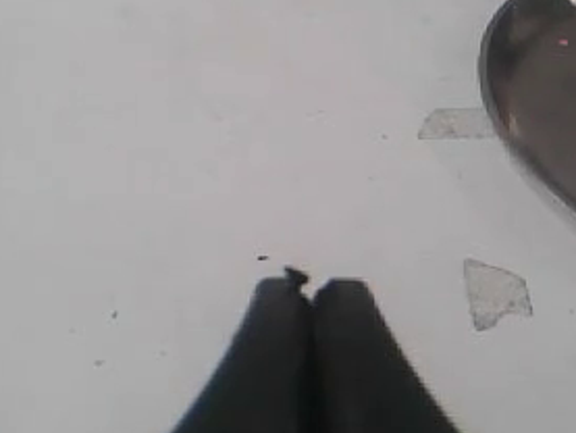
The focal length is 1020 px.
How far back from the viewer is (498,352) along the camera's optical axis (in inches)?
12.72

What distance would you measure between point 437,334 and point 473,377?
0.064ft

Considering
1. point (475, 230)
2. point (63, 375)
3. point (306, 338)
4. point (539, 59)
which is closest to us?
point (306, 338)

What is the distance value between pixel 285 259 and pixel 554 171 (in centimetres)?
11.0

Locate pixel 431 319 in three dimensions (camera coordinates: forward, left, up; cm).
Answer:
(33.3, -4.6, -3.2)

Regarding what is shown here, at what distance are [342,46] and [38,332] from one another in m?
0.20

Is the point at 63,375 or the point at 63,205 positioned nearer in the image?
the point at 63,375

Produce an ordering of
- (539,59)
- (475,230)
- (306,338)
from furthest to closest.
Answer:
(539,59) → (475,230) → (306,338)

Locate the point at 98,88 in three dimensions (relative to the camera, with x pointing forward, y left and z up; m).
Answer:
(0.437, 0.081, 0.055)

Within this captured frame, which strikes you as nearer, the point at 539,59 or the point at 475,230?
the point at 475,230

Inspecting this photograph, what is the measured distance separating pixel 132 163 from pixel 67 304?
76 millimetres

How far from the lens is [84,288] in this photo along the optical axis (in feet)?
1.13

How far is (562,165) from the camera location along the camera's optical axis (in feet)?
1.28

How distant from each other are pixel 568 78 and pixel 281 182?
0.14 m

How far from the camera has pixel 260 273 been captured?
349 millimetres

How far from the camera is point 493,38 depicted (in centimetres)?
43.7

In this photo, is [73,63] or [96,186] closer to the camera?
[96,186]

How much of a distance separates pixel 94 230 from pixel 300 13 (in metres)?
0.17

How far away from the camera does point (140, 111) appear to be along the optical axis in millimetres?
424

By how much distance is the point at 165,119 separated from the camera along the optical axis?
418mm

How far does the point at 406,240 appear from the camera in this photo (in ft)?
1.19

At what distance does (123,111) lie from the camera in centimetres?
42.4

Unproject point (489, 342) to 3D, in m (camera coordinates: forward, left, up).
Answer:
(0.326, -0.063, -0.039)
